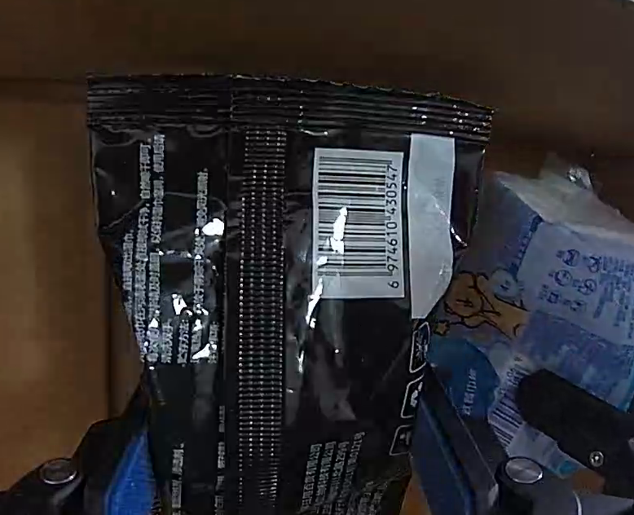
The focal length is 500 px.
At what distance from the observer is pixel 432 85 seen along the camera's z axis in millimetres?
133

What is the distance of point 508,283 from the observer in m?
0.146

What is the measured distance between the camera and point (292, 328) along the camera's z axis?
0.099 m

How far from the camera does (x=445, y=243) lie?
0.098 metres

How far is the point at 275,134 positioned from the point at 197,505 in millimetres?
81

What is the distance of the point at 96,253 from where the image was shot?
14.6 cm

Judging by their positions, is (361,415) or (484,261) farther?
(484,261)

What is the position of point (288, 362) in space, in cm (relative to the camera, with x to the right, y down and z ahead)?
(-0.6, 2.1, 9.9)

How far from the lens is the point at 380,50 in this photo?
110mm

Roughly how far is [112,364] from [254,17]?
0.386ft

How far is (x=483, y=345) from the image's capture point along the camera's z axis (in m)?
0.153

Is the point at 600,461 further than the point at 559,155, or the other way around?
the point at 559,155

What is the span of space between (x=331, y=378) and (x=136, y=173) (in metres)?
0.056

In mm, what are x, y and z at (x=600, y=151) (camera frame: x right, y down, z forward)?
(123, -45, 190)

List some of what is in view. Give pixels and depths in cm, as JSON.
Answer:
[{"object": "black snack bag", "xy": [275, 301], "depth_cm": 9.7}]

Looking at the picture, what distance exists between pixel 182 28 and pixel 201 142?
0.096 feet

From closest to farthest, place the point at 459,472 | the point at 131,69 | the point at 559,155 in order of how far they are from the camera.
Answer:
the point at 459,472, the point at 131,69, the point at 559,155

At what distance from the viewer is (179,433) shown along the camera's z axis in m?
0.096
